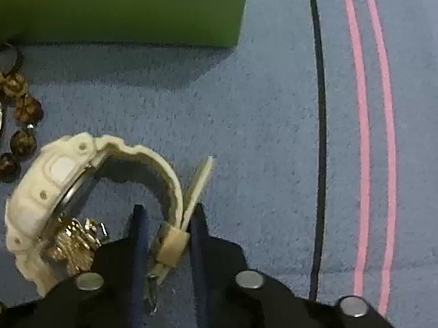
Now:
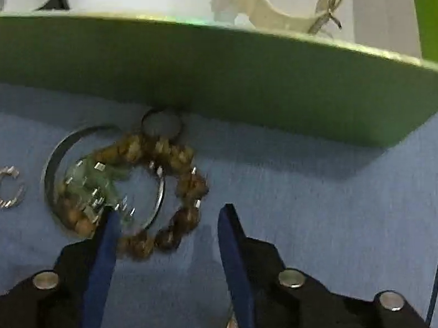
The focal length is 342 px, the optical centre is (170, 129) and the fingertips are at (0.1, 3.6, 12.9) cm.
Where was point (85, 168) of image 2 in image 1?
out of view
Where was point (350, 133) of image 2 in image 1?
[183, 30]
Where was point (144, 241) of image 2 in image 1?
out of view
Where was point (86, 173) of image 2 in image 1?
out of view
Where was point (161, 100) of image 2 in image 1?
[5, 36]
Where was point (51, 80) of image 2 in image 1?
out of view
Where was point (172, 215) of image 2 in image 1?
[9, 141]
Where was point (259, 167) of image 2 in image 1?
[90, 84]
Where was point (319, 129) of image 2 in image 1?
[152, 34]
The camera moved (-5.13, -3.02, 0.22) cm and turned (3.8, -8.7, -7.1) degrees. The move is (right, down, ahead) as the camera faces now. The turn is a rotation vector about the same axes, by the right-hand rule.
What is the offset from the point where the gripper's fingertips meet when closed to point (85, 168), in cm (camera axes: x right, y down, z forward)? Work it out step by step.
In image 1: out of view, so can't triangulate
Estimated depth ≈ 15.6 cm
Right of the camera = (x − centre x) × depth / focal length = (85 − 170) × 15.6 / 342 = -3.9 cm
Down from the camera = (y − centre y) × depth / focal length = (168 − 129) × 15.6 / 342 = 1.8 cm
Offset = (right, down, depth) − fingertips = (-3.9, 1.8, 15.6) − (0.1, 3.6, 12.9) = (-4.0, -1.8, 2.7) cm
Would closing now pinch that exact spot? no
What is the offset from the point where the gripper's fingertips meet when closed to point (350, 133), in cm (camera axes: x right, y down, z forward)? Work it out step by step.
In image 1: (183, 30)
Lens distortion: too large to triangulate
Estimated depth ≈ 13.7 cm
Right of the camera ≈ 8.0 cm
Down from the camera ≈ 0.2 cm
Offset = (right, down, depth) − fingertips = (8.0, 0.2, 13.7) − (0.1, 3.6, 12.9) = (7.9, -3.4, 0.8) cm
Would closing now pinch that exact spot? no
